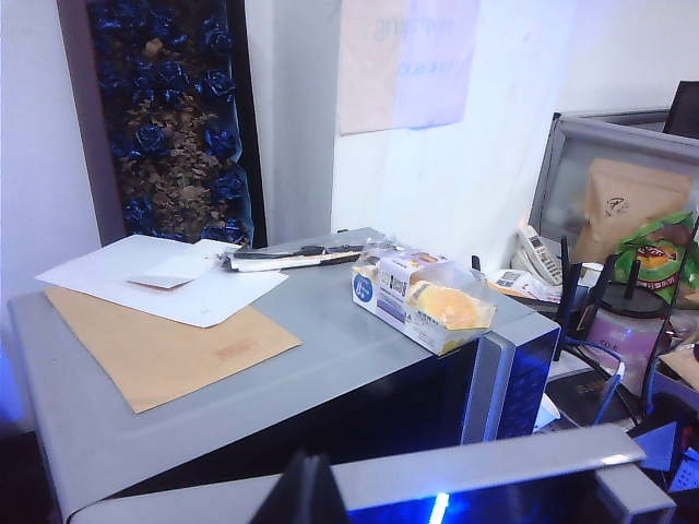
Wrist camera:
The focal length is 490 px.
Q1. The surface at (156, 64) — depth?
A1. 26.3 inches

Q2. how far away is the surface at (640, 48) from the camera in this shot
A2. 58.3 inches

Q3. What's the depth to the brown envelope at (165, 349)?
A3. 16.3 inches

